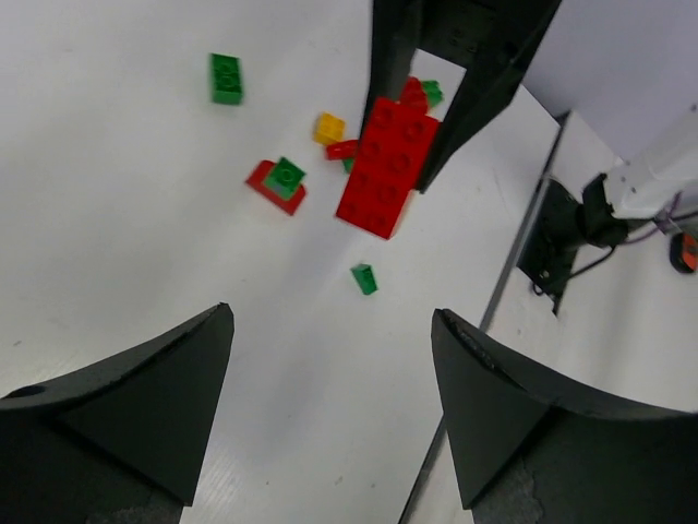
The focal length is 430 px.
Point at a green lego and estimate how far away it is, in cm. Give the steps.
Location: (285, 179)
Endpoints: (271, 169), (297, 188)
Span in the image = √((297 - 271)² + (188 - 169)²) = 32 px
Real span ≈ 3.2 cm
Distance = focal length × real span / span in the image = 430 × 3.2 / 32 = 43.0 cm
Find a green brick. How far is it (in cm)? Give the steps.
Location: (226, 76)
Endpoints: (226, 56), (226, 104)
Span in the image = 104 - 56 = 48 px
Real span ≈ 5.4 cm
Distance = focal length × real span / span in the image = 430 × 5.4 / 48 = 48.4 cm
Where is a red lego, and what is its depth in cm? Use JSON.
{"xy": [289, 206], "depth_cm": 46.3}
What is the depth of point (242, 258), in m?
0.438
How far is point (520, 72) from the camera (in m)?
0.216
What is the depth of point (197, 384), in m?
0.118
